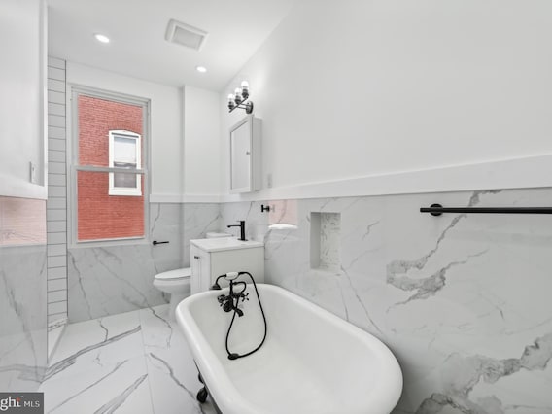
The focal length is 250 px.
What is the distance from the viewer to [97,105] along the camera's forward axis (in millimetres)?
2869

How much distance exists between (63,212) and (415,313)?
318 cm

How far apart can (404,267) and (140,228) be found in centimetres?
292

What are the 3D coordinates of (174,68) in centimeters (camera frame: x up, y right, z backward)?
(150, -109, -275)

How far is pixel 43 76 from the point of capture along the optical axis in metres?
1.91

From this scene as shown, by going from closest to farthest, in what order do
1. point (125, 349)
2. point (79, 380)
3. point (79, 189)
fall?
point (79, 380) < point (125, 349) < point (79, 189)

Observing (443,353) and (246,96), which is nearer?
(443,353)

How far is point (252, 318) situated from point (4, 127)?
1672mm

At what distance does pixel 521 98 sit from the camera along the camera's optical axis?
777mm

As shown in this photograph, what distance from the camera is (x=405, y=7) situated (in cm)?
111

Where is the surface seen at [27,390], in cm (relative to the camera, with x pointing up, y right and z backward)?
(-94, -127, -135)

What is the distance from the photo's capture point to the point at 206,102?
10.6 ft

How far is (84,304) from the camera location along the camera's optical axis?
107 inches

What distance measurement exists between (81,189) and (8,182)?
6.39 ft

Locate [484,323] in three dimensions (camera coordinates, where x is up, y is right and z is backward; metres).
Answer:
(-0.41, 0.75, -0.85)

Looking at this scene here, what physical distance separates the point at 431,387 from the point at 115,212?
3.20 metres

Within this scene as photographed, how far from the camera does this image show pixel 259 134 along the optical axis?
7.55 feet

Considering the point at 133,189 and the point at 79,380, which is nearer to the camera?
the point at 79,380

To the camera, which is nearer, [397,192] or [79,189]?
[397,192]

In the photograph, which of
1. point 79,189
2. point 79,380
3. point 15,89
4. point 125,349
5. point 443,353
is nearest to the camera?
point 443,353

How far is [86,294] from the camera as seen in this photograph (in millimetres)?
2722

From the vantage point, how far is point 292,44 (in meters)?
1.90

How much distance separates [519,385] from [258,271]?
1.69 meters
